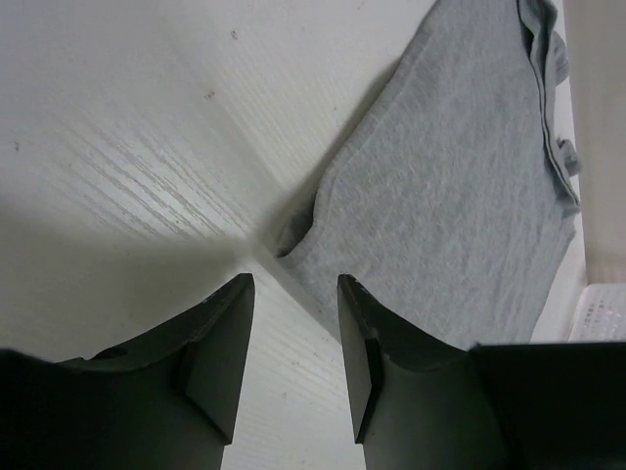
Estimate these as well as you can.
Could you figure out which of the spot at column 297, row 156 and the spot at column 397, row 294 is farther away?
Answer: spot at column 397, row 294
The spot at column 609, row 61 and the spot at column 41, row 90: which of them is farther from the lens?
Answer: spot at column 609, row 61
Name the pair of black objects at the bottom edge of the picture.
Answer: They are the fingers of a gripper.
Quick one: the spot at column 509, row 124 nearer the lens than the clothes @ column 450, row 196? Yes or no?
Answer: No
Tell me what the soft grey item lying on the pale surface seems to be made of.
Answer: It seems to be made of fabric.
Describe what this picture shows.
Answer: A grey piece of cloth or clothing lies on a pale, marked surface, with two black gripper fingers in the foreground and part of a whitish object at the right edge.
